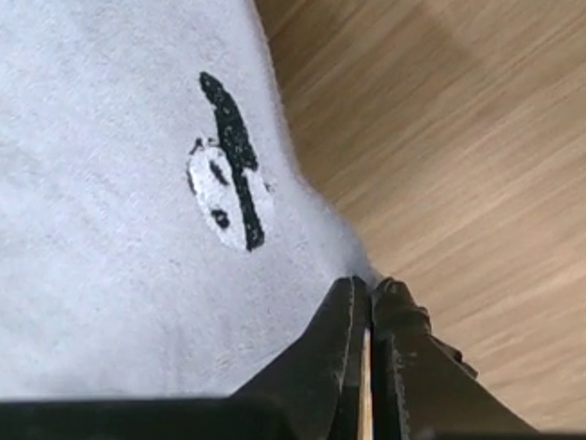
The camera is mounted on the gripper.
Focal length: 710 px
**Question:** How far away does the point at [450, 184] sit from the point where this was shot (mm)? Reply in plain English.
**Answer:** That's 218 millimeters.

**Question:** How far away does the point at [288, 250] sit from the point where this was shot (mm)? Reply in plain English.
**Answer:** That's 252 millimeters.

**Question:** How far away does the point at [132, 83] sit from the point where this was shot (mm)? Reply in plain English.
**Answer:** That's 255 millimeters.

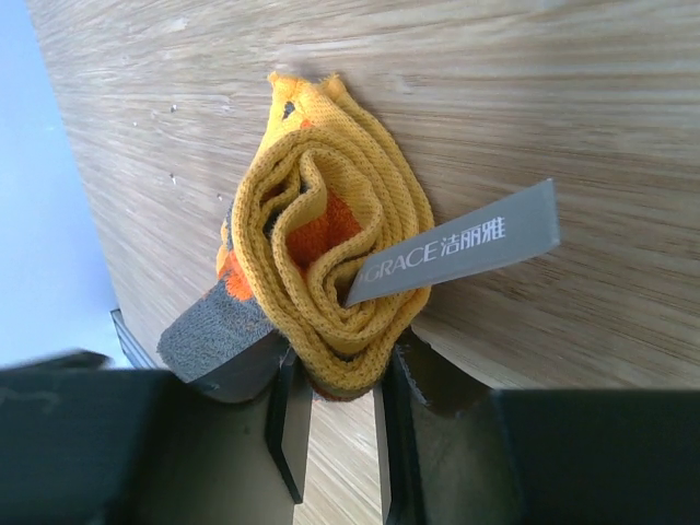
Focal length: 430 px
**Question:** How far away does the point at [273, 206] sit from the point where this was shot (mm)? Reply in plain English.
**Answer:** That's 113 millimeters.

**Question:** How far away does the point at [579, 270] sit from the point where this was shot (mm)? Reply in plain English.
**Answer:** That's 97 millimeters.

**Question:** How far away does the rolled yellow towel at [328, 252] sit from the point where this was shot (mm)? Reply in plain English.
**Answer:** That's 109 millimeters.

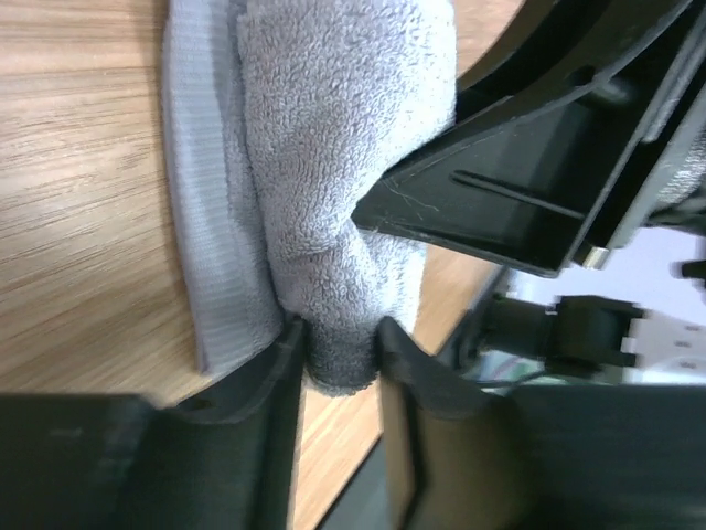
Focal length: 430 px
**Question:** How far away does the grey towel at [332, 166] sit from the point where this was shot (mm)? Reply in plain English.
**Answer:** That's 121 millimeters.

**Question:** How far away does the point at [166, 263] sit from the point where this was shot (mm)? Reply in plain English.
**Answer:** That's 125 millimeters.

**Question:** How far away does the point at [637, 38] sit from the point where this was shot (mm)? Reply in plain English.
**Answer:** That's 120 millimeters.

